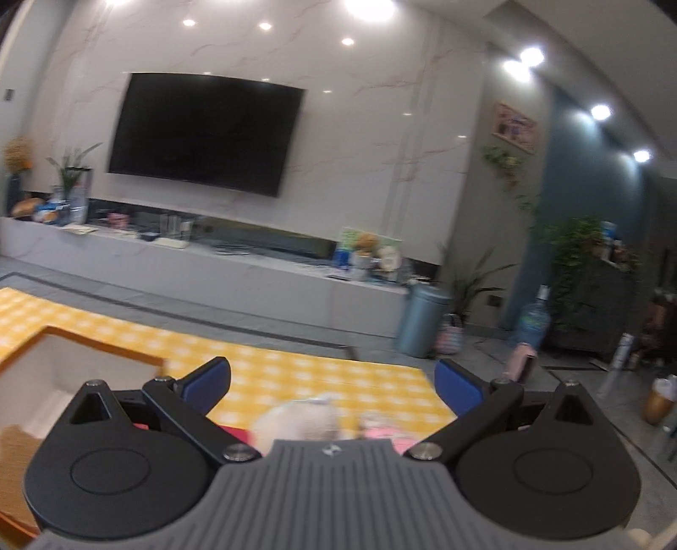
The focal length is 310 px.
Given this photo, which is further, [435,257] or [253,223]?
[435,257]

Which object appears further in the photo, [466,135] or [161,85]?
[466,135]

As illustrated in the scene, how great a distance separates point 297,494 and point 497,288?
2466 mm

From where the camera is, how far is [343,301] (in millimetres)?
1770

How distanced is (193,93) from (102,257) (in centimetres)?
109.4

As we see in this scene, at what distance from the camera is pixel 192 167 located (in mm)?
1578

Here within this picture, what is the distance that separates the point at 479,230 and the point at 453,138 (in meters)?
0.659

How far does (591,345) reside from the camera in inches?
83.67

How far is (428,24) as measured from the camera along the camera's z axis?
1.537 m

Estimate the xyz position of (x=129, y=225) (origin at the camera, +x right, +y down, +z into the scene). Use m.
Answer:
(-1.311, -0.375, 1.690)

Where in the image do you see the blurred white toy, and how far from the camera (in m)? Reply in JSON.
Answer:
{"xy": [296, 423], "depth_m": 0.347}

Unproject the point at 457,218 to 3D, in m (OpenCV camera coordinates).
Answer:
(0.823, -0.438, 1.974)

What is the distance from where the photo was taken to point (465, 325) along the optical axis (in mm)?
2224

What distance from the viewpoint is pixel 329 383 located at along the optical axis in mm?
578

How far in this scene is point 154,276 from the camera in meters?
1.580

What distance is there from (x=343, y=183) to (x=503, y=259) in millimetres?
1310

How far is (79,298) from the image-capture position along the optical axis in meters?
1.286

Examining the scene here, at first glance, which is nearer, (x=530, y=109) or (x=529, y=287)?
(x=530, y=109)
